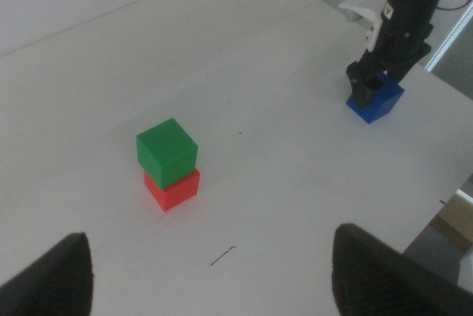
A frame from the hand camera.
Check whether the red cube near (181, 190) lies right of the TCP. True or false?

False

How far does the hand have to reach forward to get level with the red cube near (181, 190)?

0.344 m

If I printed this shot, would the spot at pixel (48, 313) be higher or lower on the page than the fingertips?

Lower

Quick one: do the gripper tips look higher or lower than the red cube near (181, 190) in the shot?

Lower

